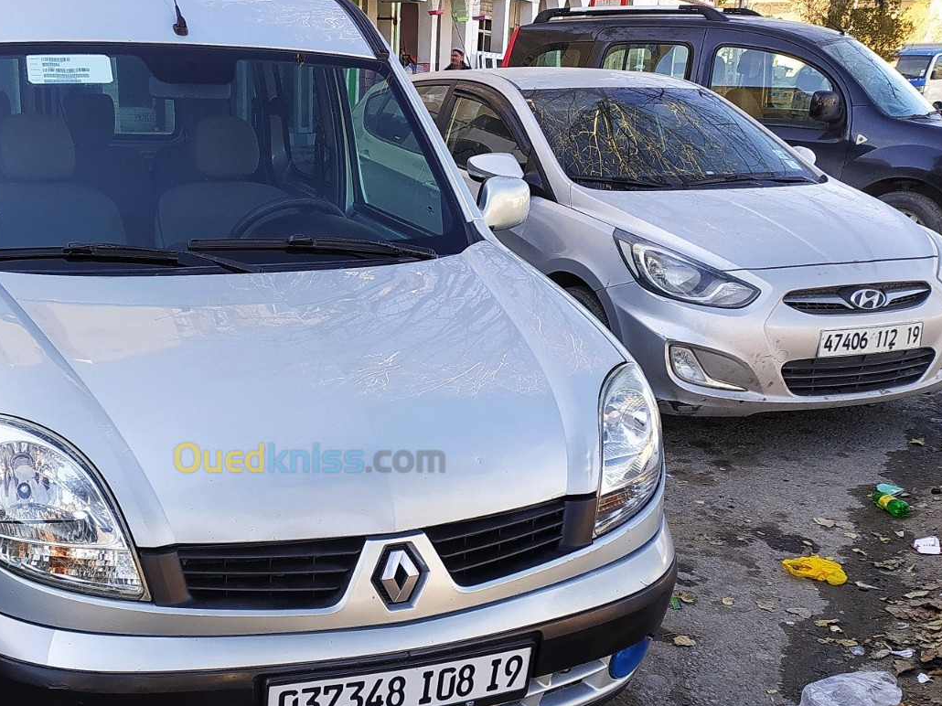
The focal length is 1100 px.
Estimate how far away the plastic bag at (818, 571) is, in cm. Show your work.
Edges: (781, 562), (847, 577)
Actual size ~ 24.6 cm
Size in the image = sqrt((847 - 781)**2 + (577 - 562)**2) = 68 px
Distance = focal length * actual size / size in the image = 1100 * 24.6 / 68 = 397.9 cm
